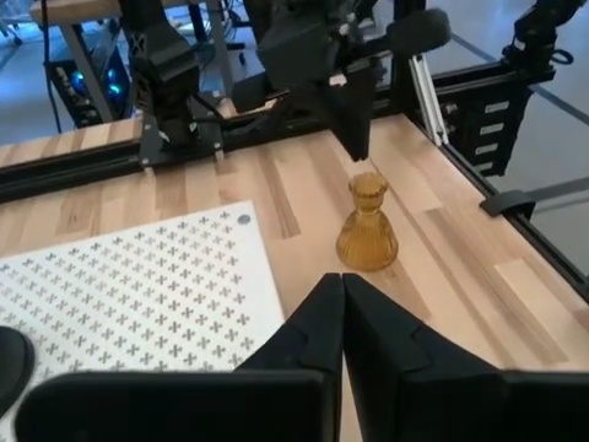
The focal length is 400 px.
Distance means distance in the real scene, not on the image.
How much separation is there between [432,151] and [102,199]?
51.5 cm

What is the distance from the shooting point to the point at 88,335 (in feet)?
0.816

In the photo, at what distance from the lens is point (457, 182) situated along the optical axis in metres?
0.552

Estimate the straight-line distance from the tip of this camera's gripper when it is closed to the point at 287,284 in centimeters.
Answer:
34.2

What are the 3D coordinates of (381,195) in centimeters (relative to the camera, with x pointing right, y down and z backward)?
(9.0, -2.6, -41.1)

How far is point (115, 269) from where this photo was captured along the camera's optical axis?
0.288 meters

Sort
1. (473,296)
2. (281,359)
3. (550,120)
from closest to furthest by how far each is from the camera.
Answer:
1. (281,359)
2. (473,296)
3. (550,120)

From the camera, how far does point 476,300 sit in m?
0.400

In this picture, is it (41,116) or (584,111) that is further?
(41,116)

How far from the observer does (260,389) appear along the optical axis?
35 millimetres

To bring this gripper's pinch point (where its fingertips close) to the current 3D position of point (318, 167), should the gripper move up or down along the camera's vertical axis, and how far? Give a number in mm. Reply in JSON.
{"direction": "up", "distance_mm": 103}

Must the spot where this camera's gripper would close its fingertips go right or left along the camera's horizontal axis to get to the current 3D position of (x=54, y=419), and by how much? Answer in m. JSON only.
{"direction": "left", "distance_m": 0.036}

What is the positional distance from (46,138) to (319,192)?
1.897 feet

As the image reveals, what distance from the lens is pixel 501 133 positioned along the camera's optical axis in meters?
0.792

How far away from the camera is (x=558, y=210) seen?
194.6 centimetres

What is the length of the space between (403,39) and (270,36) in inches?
3.84

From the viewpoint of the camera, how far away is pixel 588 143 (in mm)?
2363

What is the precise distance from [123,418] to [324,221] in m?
0.488

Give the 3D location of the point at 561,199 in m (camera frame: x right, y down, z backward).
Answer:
(1.391, -0.112, -2.010)

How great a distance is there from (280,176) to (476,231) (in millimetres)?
290

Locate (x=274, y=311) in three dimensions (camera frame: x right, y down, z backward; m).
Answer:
(-0.012, 0.055, -0.243)

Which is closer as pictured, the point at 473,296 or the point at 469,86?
the point at 473,296

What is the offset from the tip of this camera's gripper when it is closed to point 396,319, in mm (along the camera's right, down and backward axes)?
(6, -1, 34)

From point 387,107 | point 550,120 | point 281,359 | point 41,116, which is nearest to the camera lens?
point 281,359

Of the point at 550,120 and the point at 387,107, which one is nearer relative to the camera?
the point at 387,107

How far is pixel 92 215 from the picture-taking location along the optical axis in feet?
1.926

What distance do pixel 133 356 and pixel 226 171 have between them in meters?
0.431
